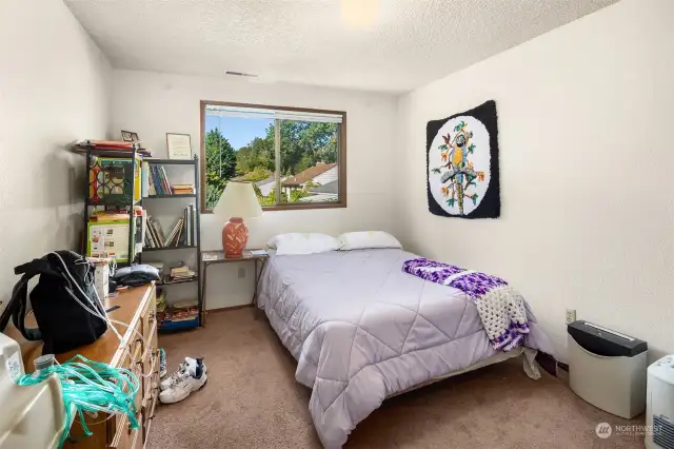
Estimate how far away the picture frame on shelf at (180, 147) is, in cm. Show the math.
Edges: (178, 133), (178, 159)
Real size ≈ 25.1 cm
Size in pixels = 159 − 133 = 26 px
Focal length ≈ 350 px
Distance = focal length × real size ÷ size in pixels = 350 × 25.1 ÷ 26 = 337.9 cm
